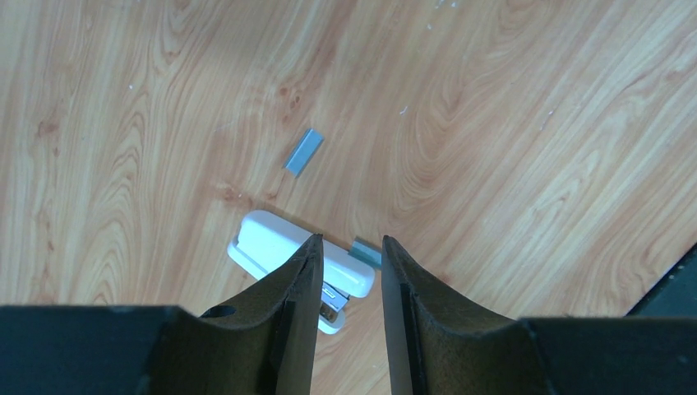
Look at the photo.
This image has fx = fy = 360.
lateral correction for the white stapler at column 270, row 239	left 59 mm
end effector approach distance the white stapler at column 270, row 239	56 mm
